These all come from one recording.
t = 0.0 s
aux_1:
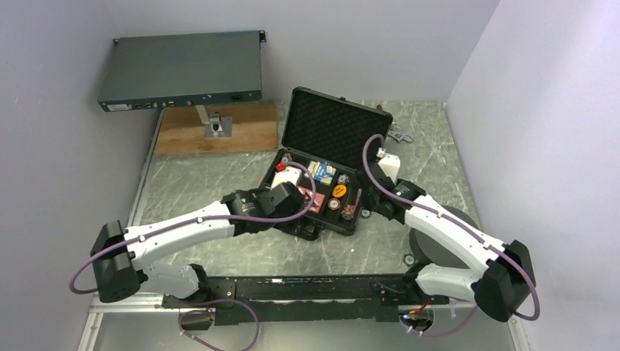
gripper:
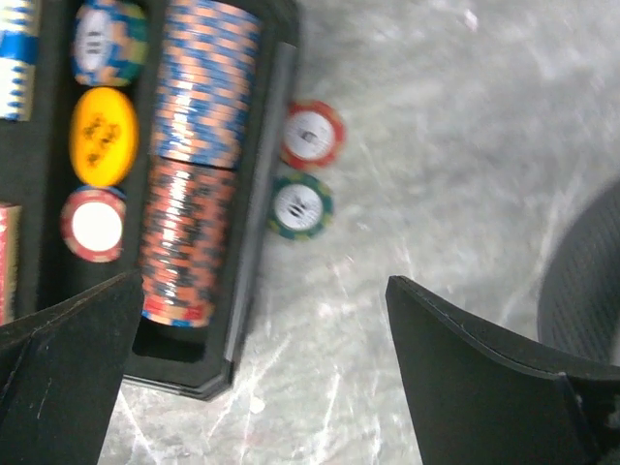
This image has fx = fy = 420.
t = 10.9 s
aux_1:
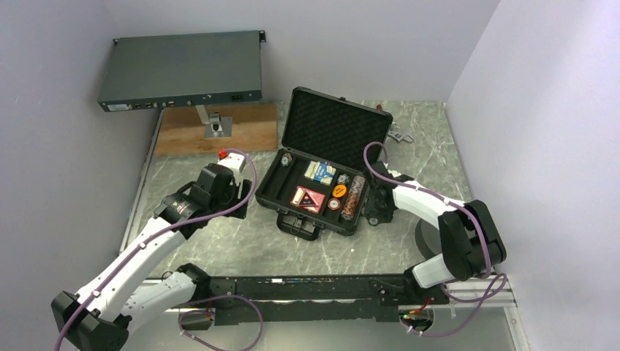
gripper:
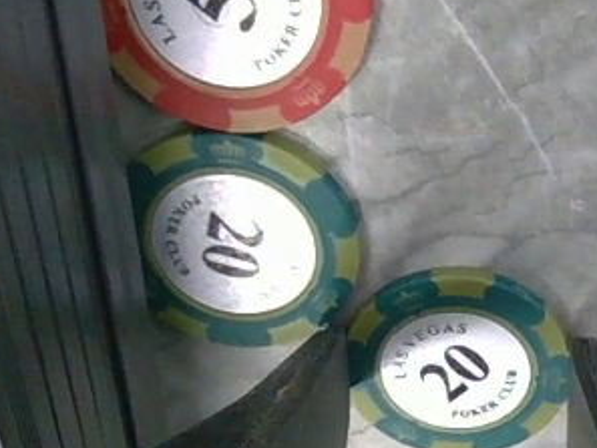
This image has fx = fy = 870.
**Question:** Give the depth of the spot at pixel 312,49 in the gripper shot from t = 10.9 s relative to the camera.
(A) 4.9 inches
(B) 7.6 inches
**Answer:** (A)

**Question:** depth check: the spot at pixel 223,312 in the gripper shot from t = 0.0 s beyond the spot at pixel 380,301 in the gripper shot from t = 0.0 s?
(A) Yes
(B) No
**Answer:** (B)

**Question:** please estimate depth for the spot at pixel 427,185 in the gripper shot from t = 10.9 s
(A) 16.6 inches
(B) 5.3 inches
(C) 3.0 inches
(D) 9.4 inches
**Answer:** (B)

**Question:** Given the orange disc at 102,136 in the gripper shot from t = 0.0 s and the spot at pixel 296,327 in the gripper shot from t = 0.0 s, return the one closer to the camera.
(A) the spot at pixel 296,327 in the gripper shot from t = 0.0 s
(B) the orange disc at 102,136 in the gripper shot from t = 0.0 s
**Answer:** (B)

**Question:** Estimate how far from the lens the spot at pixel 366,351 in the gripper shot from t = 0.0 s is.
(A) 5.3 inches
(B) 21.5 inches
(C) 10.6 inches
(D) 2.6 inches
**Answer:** (C)

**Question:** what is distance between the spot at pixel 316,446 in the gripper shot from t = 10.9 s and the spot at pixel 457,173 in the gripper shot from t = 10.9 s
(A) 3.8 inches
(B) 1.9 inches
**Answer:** (B)

